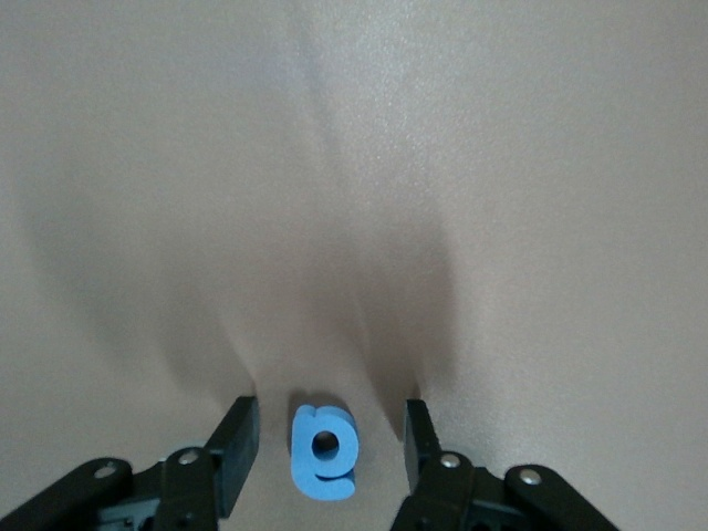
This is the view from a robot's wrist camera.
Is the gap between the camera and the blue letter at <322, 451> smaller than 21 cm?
yes
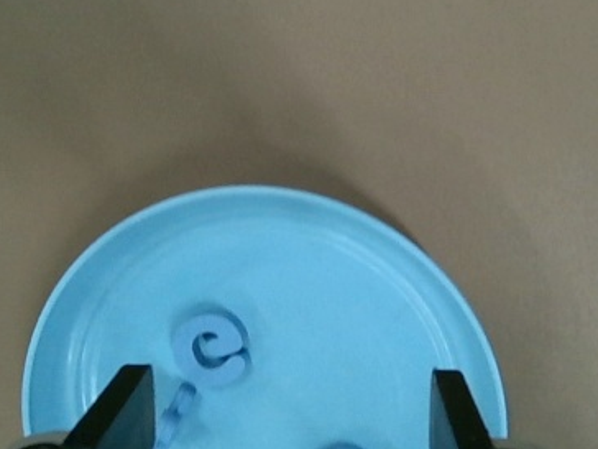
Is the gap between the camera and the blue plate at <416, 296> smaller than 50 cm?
yes
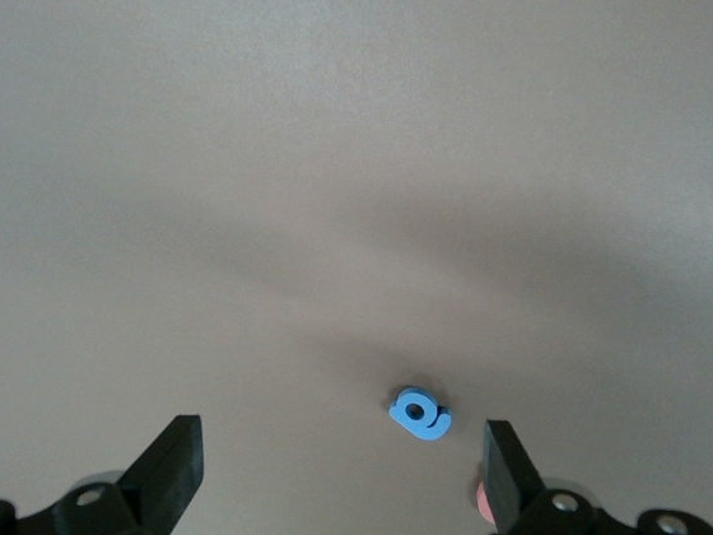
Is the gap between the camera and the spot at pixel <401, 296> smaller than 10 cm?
no
